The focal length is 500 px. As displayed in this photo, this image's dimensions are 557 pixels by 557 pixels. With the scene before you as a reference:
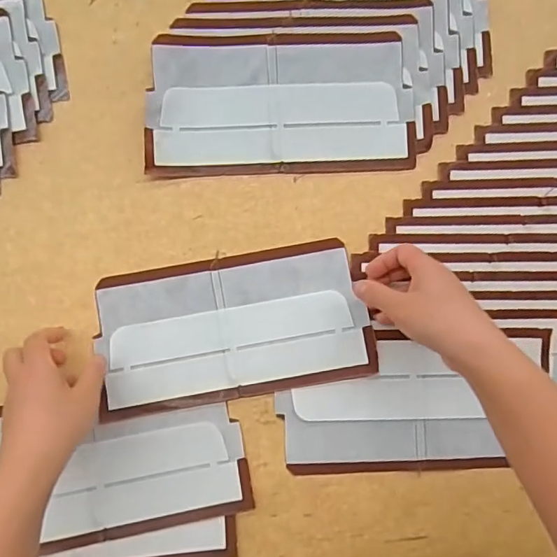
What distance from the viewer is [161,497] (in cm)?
43.7

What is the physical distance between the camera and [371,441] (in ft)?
1.477

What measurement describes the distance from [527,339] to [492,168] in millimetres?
160

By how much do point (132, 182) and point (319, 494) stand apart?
0.328m

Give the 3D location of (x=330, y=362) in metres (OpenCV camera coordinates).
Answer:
(0.047, 0.075, 0.454)

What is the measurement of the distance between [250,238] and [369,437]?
0.210m

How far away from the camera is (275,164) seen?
46.6 centimetres

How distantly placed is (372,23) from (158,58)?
19.8 centimetres

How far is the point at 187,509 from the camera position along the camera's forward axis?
436mm

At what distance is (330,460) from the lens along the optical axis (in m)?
0.449

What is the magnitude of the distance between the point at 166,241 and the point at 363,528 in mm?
312

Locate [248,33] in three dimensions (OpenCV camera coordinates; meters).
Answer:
(-0.027, -0.223, 0.460)

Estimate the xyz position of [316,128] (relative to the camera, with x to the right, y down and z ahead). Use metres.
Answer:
(0.035, -0.139, 0.467)

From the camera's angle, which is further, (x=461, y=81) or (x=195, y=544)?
(x=461, y=81)

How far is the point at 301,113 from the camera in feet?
1.525

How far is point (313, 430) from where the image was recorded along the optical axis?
17.69 inches

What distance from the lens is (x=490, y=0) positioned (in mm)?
478

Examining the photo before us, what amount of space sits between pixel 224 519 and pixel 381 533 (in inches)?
5.46

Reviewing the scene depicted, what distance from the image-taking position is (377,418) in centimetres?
45.1
